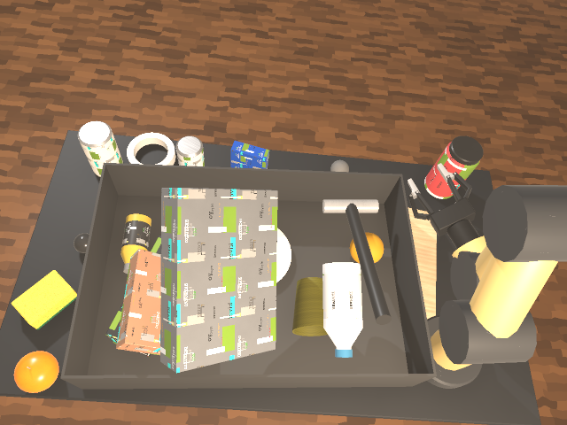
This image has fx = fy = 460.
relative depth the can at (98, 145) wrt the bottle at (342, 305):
13.4 cm
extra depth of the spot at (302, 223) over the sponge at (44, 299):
16.9 cm
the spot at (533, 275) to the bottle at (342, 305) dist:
29.5 cm
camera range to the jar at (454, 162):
96.3 cm
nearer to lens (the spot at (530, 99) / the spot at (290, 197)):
the spot at (290, 197)
